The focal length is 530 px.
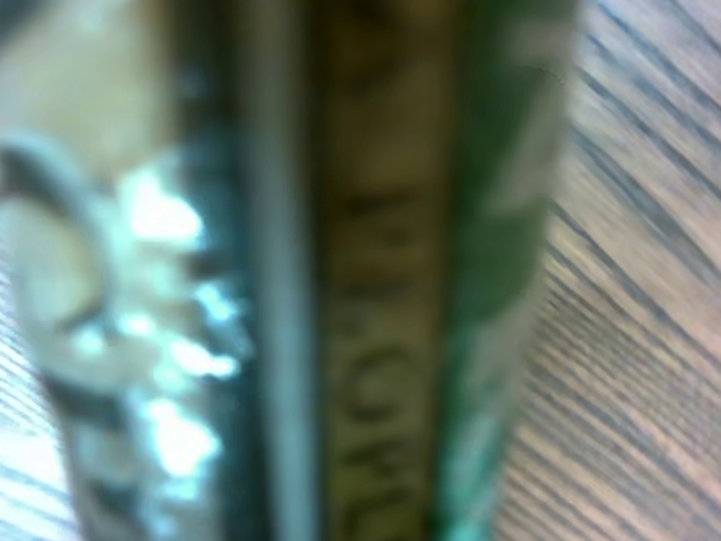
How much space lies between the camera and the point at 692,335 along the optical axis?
105 millimetres

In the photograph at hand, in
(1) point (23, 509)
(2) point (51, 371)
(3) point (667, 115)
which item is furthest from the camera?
(1) point (23, 509)

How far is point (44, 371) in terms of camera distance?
0.112 meters

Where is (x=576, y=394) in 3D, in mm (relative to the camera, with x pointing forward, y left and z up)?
(111, -43, -25)

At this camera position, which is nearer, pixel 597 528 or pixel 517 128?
pixel 517 128

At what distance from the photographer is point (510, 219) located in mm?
95

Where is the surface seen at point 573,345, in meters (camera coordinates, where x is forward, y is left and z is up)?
(0.106, -0.040, -0.014)

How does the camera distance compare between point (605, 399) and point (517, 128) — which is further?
point (605, 399)

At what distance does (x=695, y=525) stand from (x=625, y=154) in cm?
8.8

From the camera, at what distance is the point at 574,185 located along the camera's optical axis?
0.093m

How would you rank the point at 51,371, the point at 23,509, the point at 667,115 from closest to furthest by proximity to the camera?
the point at 667,115 → the point at 51,371 → the point at 23,509

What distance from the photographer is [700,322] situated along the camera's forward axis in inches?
4.07

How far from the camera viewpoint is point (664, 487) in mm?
120

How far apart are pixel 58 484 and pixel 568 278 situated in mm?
128

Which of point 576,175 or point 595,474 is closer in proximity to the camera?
point 576,175

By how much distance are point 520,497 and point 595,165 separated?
7.5cm

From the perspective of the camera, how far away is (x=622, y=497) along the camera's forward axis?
0.399 feet

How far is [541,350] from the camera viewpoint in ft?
0.351

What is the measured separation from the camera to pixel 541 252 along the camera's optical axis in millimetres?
99

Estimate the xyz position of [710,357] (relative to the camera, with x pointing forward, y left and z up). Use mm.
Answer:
(107, -66, -16)

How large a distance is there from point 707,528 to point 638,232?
7.5cm

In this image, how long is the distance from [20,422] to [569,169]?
0.427 feet
